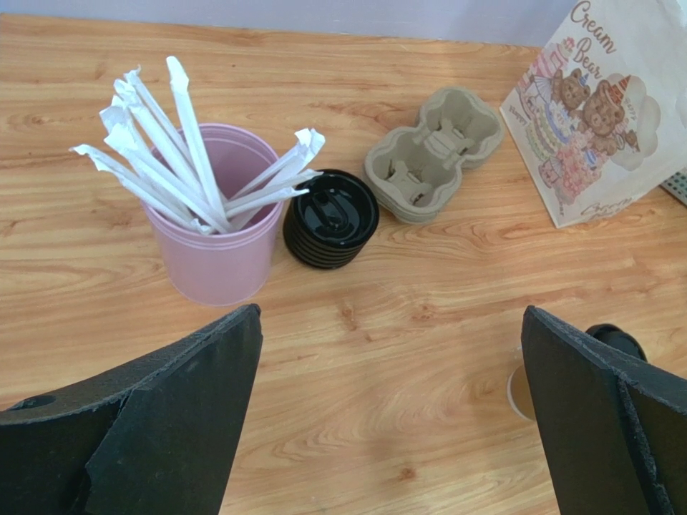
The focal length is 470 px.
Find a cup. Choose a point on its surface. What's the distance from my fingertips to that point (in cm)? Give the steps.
Where the fingertips would meet: pixel (390, 321), depth ~ 14.9 cm
Cup: pixel (515, 383), depth ~ 51.2 cm
Forward = object depth - fingertip depth = 51.2 - 14.9 = 36.3 cm
Right of the fingertips ~ 13.6 cm
Down from the fingertips ~ 11.5 cm
Distance = sqrt(forward**2 + right**2 + down**2) = sqrt(36.3**2 + 13.6**2 + 11.5**2) = 40.4 cm
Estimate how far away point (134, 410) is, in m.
0.077
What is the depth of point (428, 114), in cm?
58.0
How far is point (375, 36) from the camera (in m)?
0.693
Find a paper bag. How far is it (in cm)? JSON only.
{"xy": [642, 86], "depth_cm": 49.5}
